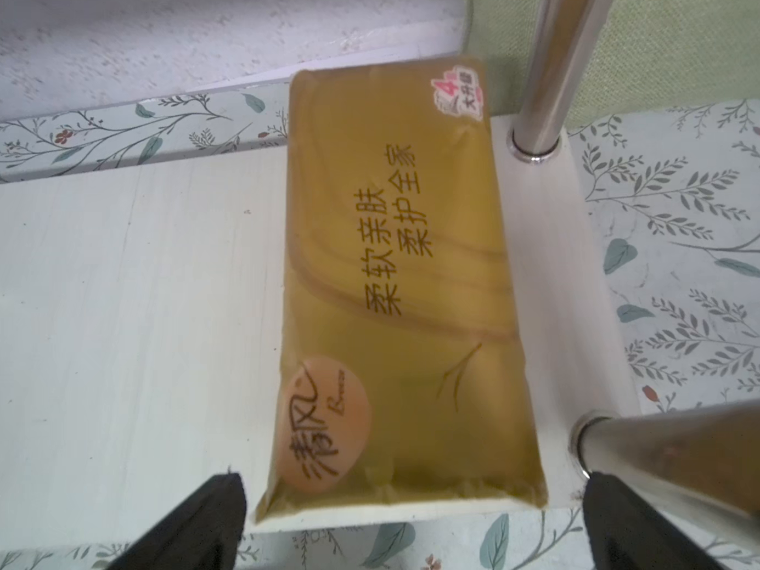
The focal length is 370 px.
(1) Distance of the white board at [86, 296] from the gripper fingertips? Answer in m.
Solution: 0.225 m.
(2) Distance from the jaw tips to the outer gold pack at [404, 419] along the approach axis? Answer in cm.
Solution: 1.0 cm.
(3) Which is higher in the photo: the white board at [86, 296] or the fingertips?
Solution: The white board at [86, 296].
